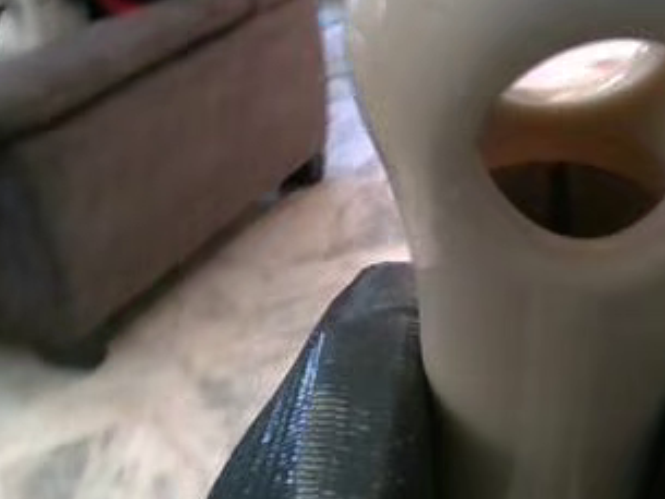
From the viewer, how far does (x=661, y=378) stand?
6.6 cm

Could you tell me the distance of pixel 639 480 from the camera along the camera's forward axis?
7.4 cm

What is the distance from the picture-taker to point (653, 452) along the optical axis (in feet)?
0.238

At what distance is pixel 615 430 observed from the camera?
0.221ft

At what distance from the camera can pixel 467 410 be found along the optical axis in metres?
0.069

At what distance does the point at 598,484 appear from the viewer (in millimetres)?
72

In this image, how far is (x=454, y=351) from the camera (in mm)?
66

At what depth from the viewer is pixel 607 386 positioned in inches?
2.52
